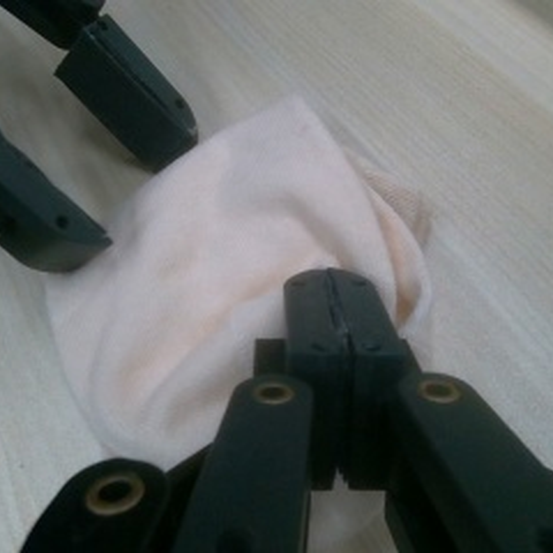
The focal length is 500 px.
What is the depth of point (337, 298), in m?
0.087
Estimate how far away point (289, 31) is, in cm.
16.9
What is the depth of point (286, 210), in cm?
10.6
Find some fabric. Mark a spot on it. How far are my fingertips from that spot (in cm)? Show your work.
Where the fingertips would meet: at (317, 314), depth: about 11.2 cm
Fabric: at (266, 208), depth: about 10.8 cm
Ahead = object depth - fingertip depth = 10.8 - 11.2 = -0.4 cm
Right of the fingertips: about -1.1 cm
Down from the fingertips: about -2.3 cm
Straight-line distance = sqrt(ahead^2 + right^2 + down^2) = sqrt((-0.4)^2 + (-1.1)^2 + (-2.3)^2) = 2.6 cm
